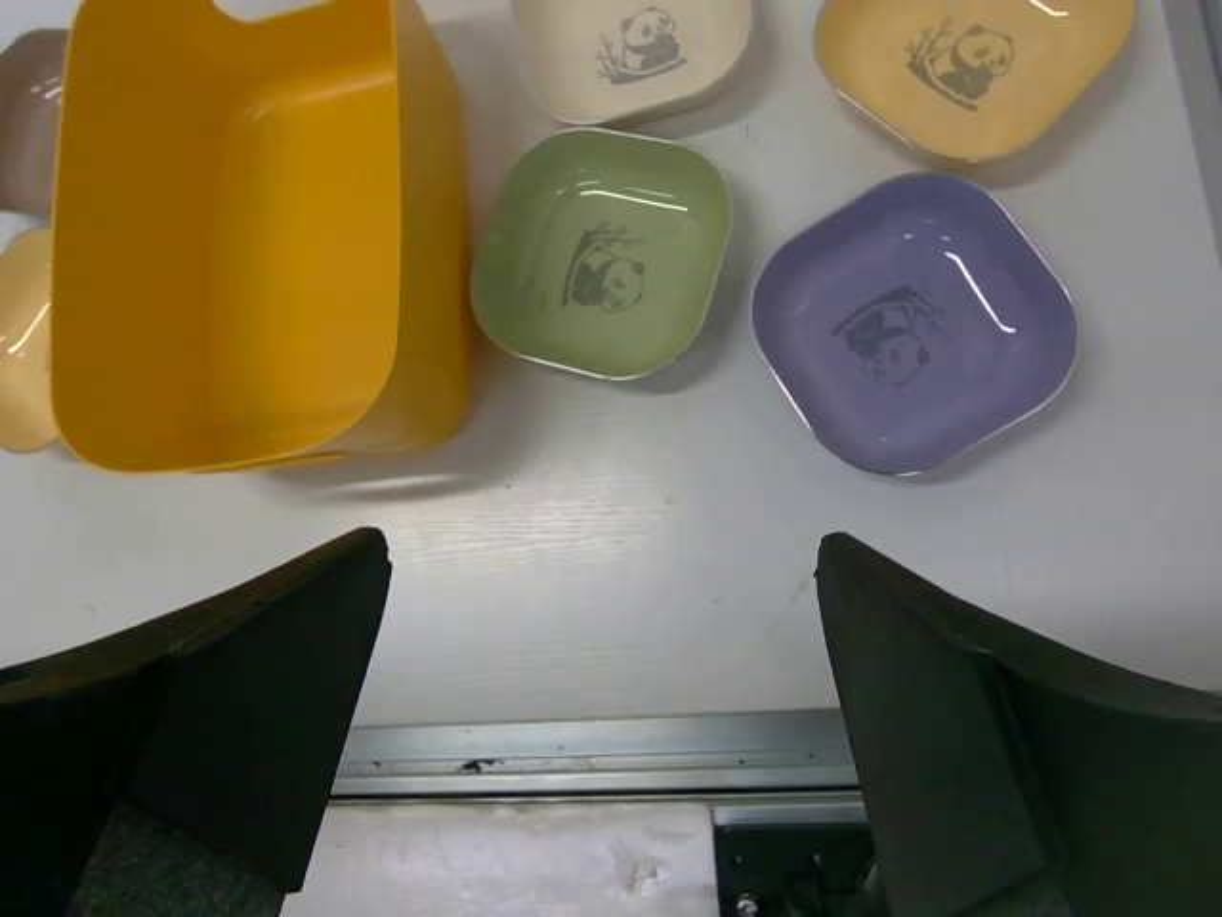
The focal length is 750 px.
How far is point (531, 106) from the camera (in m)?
0.485
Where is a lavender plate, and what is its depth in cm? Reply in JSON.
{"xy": [919, 329], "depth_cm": 41.3}
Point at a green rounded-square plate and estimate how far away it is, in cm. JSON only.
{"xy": [604, 247], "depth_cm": 46.0}
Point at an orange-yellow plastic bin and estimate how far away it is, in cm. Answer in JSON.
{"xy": [243, 201], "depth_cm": 51.8}
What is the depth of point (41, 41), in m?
0.567
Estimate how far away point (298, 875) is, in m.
0.111
